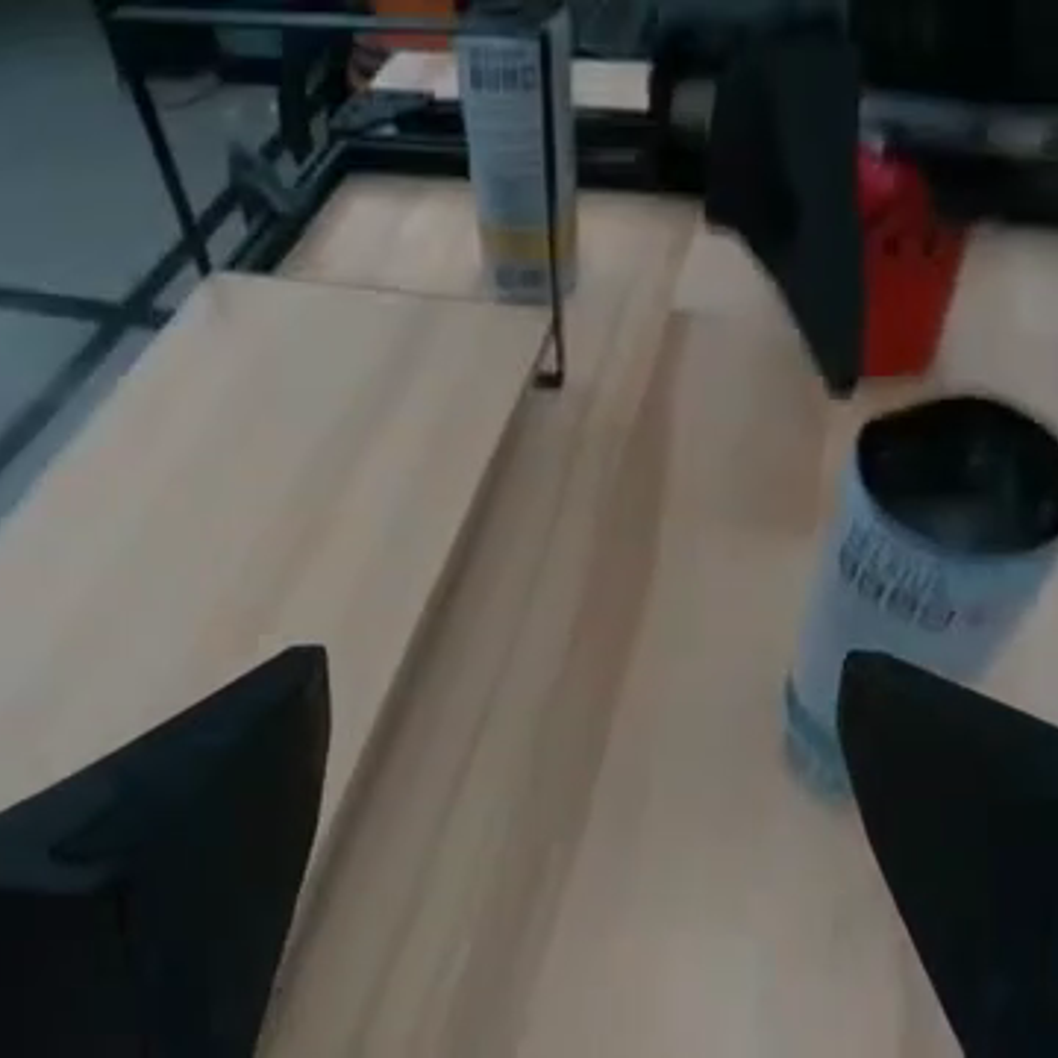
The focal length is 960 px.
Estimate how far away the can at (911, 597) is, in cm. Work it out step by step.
True span ~ 4.9 cm
Edge pixels: (825, 557), (1003, 640)
Span in pixels = sqrt((1003 - 825)**2 + (640 - 557)**2) = 196 px
Distance from the camera = focal length * true span / span in pixels = 960 * 4.9 / 196 = 24.0 cm
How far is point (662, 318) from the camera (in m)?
0.54
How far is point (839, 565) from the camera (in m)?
0.26
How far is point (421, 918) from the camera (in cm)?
33.0
